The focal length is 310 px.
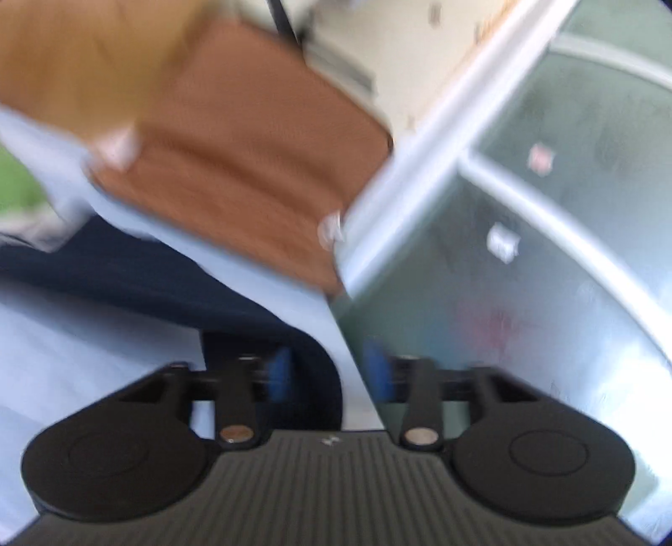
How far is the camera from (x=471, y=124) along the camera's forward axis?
1.474ft

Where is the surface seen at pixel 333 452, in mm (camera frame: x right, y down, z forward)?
(-1, 33, 53)

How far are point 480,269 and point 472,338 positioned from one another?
0.097 m

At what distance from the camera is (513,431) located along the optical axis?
0.054m

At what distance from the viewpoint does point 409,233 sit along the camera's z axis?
50.9 centimetres

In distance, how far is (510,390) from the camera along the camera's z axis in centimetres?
7.4

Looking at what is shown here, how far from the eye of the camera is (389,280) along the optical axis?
53.2 centimetres

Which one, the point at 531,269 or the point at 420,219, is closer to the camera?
the point at 531,269

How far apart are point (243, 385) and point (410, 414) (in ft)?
0.144

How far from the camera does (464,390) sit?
0.080 metres

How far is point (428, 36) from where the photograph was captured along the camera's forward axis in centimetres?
34.9

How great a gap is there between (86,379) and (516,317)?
0.429 metres

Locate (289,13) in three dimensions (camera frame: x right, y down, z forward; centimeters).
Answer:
(-6.4, -33.9, 28.5)

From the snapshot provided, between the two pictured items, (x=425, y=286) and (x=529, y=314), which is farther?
(x=425, y=286)

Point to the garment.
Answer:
(177, 289)

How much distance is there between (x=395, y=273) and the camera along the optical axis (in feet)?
1.724

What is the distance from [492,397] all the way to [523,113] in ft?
1.749

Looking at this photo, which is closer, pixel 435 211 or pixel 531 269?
pixel 531 269
